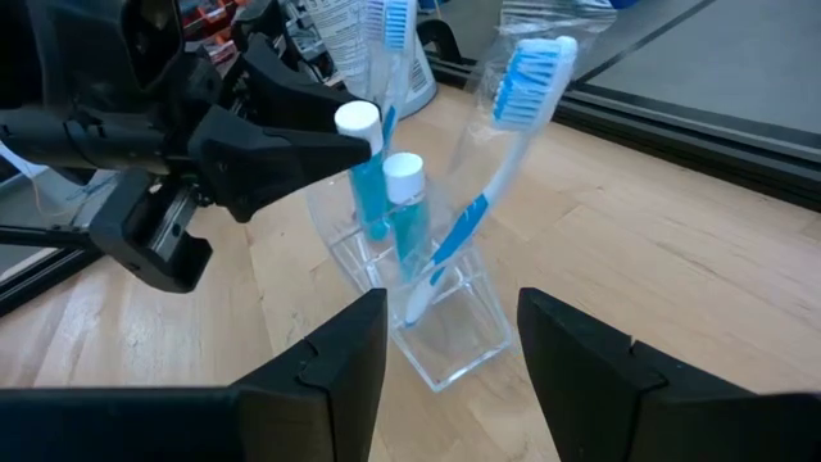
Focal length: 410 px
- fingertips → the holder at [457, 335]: 14.7 cm
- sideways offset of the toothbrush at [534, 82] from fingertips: Right: 2.5 cm
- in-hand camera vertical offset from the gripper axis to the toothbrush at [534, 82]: Up: 5.5 cm
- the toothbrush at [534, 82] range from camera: 12.0 cm
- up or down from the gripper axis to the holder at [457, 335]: Down
